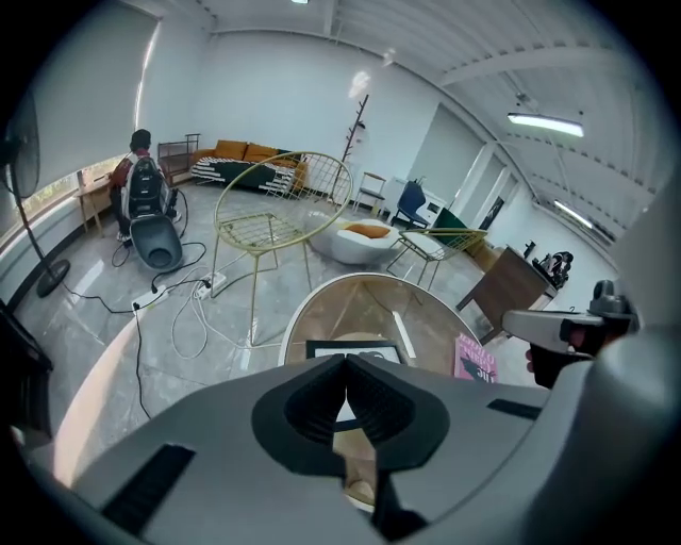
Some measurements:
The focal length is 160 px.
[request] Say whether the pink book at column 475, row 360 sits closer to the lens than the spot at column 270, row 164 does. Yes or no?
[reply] yes
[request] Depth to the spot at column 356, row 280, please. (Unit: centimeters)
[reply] 50.3 centimeters
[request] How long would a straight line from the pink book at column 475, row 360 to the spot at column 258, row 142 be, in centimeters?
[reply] 338.9 centimeters
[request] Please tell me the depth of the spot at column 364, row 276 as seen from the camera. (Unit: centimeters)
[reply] 51.4 centimeters
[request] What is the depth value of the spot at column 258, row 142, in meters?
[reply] 2.027 meters
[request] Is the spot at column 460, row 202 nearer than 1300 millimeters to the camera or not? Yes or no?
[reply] no
